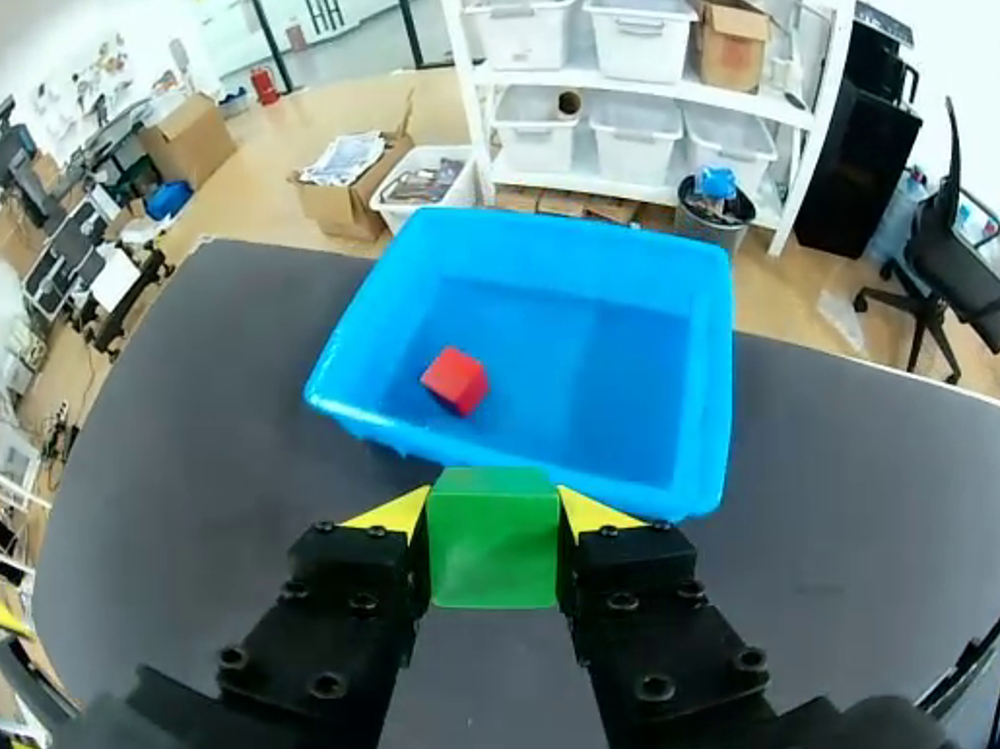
Question: To pick up the red cube at pixel (x=453, y=377), how wide is it across?
Answer: 3.9 centimetres.

Question: How far away from the viewer does the blue plastic box at pixel (x=597, y=326) sit?
Answer: 29.3 centimetres.

Question: Camera-to-green cube at pixel (x=492, y=517) range?
Answer: 9.5 centimetres.

